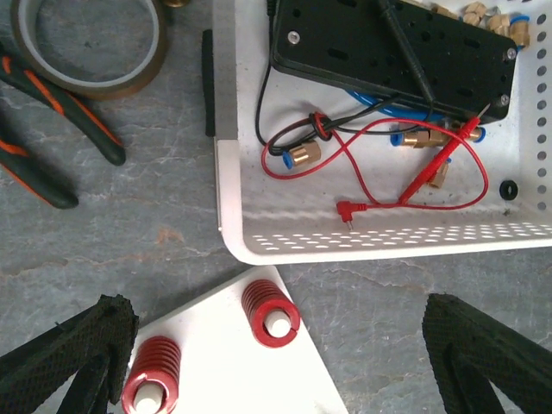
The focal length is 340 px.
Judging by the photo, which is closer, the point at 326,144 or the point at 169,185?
the point at 169,185

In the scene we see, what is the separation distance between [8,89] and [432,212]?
32.9cm

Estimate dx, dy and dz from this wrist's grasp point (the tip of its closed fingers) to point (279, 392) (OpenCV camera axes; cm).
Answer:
(-0.6, 9.7, 16.3)

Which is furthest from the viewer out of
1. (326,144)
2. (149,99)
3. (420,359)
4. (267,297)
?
(420,359)

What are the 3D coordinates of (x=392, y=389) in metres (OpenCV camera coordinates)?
(0.091, 0.148, 0.300)

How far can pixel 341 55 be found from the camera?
0.247 metres

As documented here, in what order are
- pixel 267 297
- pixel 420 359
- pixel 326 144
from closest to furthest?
1. pixel 267 297
2. pixel 326 144
3. pixel 420 359

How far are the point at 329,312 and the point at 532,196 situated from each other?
0.695ft

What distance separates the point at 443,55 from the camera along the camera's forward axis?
0.267 metres

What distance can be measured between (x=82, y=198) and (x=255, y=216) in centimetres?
12.1

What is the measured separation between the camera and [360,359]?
29.1cm

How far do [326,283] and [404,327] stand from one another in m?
0.084

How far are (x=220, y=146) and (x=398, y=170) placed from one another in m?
0.173

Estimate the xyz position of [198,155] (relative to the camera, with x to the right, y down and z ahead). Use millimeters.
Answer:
(-65, -46, 253)

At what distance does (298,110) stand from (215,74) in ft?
0.352

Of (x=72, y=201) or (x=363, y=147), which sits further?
(x=363, y=147)

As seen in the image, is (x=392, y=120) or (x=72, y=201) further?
(x=392, y=120)

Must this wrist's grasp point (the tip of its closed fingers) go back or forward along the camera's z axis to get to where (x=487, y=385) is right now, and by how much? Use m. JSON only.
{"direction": "back", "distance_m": 0.017}

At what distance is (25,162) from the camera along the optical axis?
0.690 feet

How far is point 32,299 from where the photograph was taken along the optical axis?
23.0 centimetres

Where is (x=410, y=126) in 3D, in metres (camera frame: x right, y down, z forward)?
(0.103, -0.077, 0.286)

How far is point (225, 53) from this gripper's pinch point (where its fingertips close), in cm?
14.3

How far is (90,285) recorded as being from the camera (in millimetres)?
238

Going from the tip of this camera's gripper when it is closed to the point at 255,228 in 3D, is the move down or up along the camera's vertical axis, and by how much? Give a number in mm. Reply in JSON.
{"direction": "up", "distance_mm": 26}

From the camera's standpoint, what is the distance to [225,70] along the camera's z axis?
17.2 cm

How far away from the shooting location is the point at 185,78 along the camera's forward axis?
0.249 meters

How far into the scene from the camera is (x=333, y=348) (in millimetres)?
285
